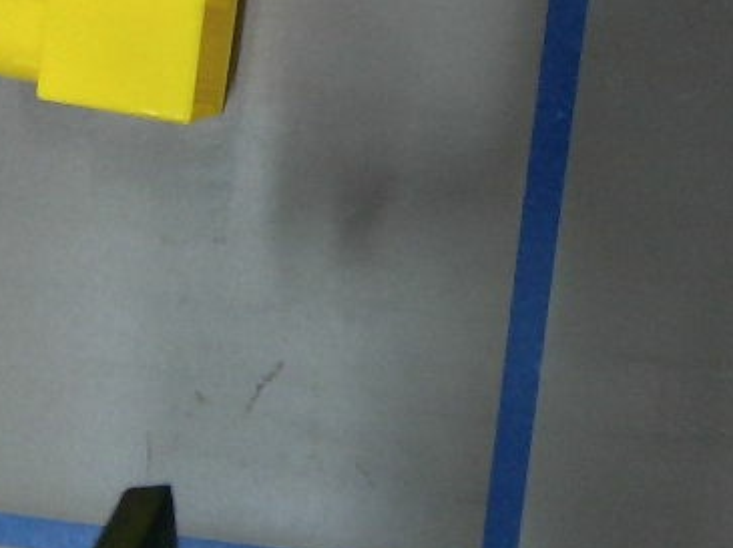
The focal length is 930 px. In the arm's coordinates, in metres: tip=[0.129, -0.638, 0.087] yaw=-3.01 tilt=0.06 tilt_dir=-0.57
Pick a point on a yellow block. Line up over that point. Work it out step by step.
Yellow block: at (127, 27)
Where the gripper would land: (458, 349)
Error right in the picture: about -0.075 m
Error up in the picture: about 0.086 m
Picture right, in the arm's axes = (cos(yaw), sin(yaw)) = (cos(-3.01), sin(-3.01)) = (-0.991, -0.131)
Picture up, in the arm's axes = (-sin(yaw), cos(yaw)) = (0.131, -0.991)
Move = error right * picture right + error up * picture up = -0.075 * (-0.991, -0.131) + 0.086 * (0.131, -0.991) = (0.086, -0.075) m
Target = tip + move = (0.129, -0.638) + (0.086, -0.075) = (0.215, -0.713) m
Length of the move = sqrt(0.086^2 + (-0.075)^2) = 0.114 m
Lined up before the move (within 0.02 m)? 0.114 >= 0.02, so no
